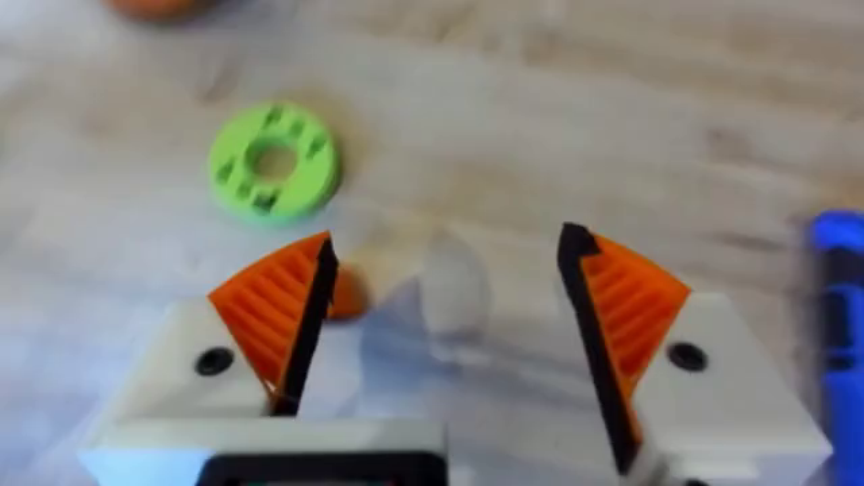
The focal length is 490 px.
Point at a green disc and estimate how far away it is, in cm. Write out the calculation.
Position in the image: (272, 197)
Edge pixels: (209, 176), (335, 151)
Size in pixels = √((335 − 209)² + (176 − 151)²) = 128 px
True size ≈ 9.0 cm
Distance = focal length × true size / size in pixels = 490 × 9.0 / 128 = 34.5 cm
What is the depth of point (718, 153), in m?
0.368
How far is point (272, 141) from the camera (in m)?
0.361
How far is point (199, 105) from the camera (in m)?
0.381
